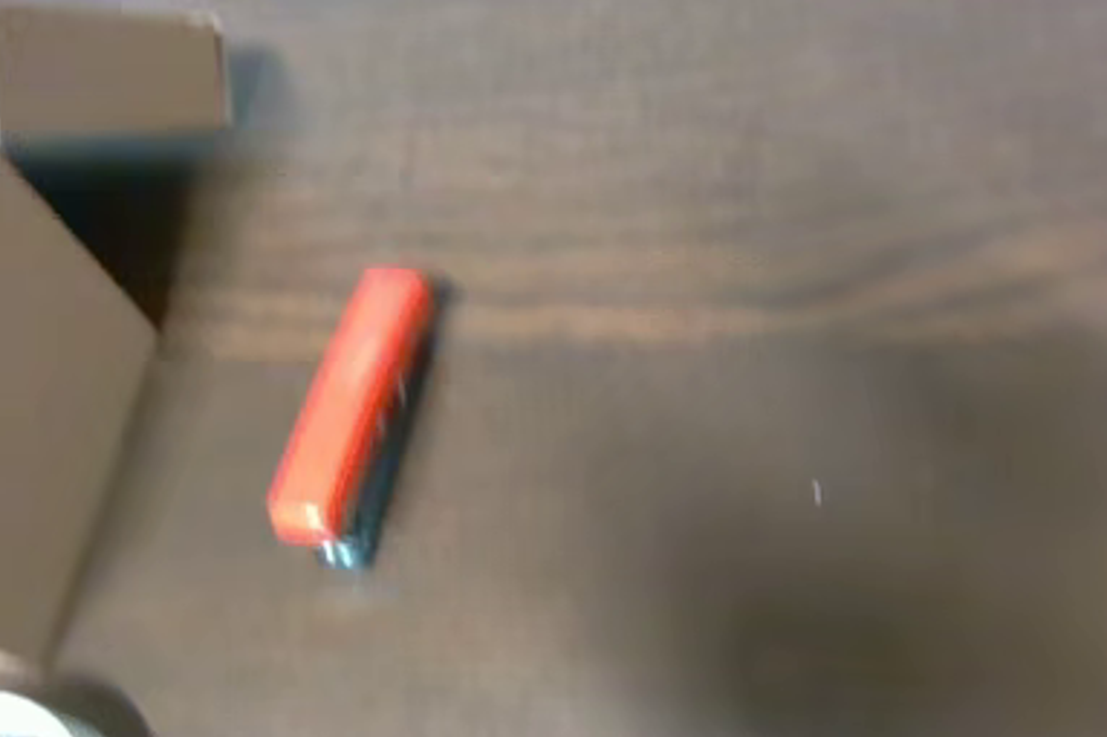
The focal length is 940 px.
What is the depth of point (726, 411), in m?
0.313
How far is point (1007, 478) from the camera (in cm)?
29.1
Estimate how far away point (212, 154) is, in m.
0.396
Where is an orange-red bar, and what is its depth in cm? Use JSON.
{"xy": [368, 356], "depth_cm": 29.9}
